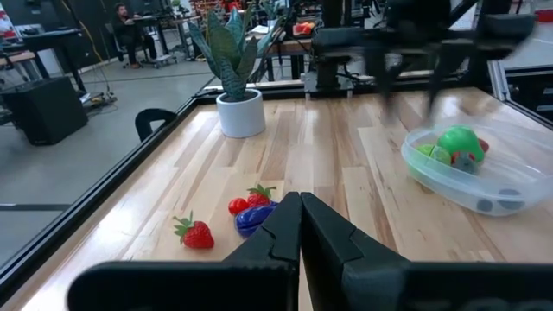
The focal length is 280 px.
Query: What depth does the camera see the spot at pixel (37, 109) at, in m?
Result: 2.821 meters
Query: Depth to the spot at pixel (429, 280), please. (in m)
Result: 0.035 meters
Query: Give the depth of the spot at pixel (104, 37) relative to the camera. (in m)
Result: 4.246 meters
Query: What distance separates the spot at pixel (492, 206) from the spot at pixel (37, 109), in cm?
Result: 372.8 centimeters
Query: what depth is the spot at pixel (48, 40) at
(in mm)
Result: 3347 millimeters
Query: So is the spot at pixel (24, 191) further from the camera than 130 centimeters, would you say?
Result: Yes
